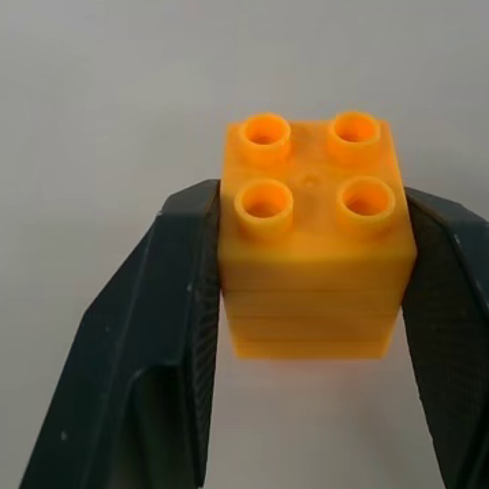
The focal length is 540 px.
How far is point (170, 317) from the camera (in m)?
0.061
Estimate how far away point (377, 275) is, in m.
0.084
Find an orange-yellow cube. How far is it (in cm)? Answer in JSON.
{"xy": [312, 236], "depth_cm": 8.4}
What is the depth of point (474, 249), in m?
0.070
